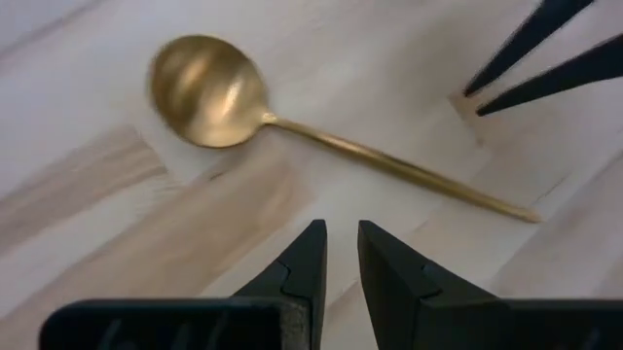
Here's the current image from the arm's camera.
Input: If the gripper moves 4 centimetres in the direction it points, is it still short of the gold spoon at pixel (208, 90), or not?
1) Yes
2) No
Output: 1
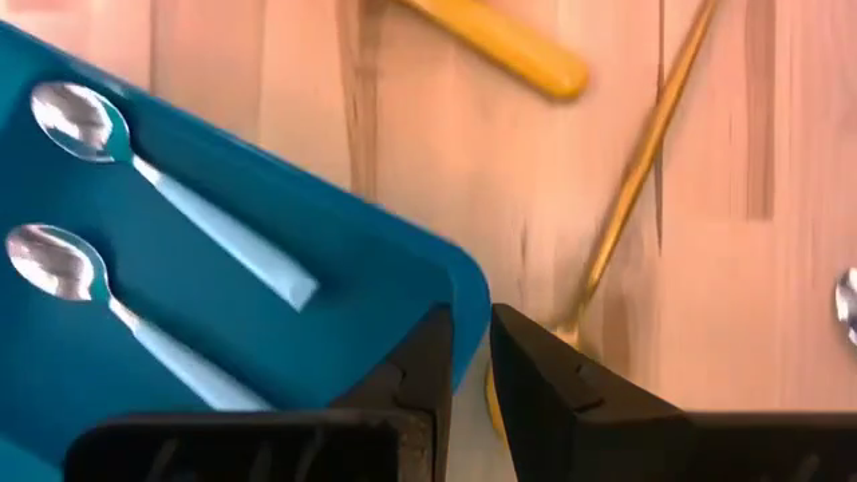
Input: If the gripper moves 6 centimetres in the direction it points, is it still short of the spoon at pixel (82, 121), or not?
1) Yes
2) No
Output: 1
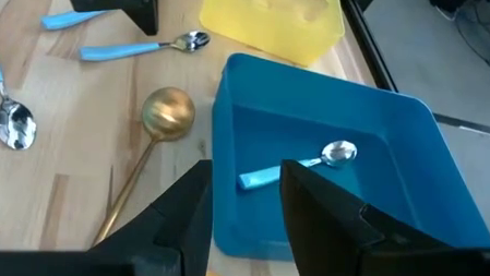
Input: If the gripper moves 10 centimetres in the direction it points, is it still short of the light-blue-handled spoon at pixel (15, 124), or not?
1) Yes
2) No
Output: 1
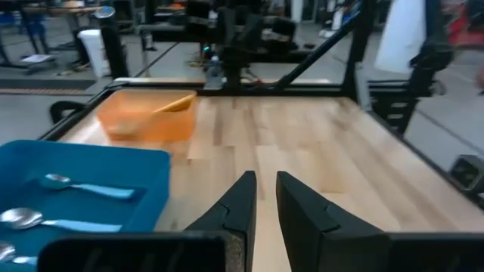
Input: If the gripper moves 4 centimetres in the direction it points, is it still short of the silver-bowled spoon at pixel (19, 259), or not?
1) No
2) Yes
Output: 2
